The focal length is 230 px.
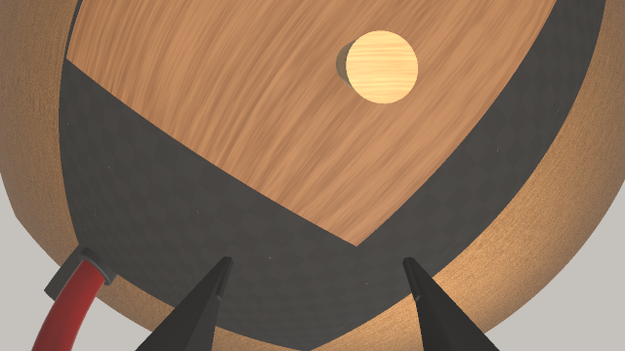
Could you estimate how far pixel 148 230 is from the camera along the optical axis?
0.725 ft

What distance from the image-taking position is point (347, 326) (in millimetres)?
314

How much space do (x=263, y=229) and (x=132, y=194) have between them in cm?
15.6

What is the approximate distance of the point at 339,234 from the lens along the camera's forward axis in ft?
0.692

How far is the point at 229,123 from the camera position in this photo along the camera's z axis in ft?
0.528

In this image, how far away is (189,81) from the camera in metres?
0.144

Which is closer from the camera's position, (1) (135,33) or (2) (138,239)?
(1) (135,33)

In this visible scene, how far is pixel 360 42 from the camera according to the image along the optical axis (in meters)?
0.087

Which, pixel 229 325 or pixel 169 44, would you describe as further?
pixel 229 325

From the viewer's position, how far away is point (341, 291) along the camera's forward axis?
259 millimetres

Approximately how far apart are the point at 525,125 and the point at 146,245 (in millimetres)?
460

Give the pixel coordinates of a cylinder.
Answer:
[378, 66]

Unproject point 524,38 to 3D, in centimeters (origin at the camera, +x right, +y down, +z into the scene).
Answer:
(18.9, -12.2, 11.2)

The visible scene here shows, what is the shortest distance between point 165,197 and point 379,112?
0.212 metres

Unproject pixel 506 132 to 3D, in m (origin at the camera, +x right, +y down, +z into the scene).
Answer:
(0.182, -0.041, 0.157)

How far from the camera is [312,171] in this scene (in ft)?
0.588

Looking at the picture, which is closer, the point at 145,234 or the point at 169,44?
the point at 169,44

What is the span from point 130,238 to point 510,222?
6.557 ft
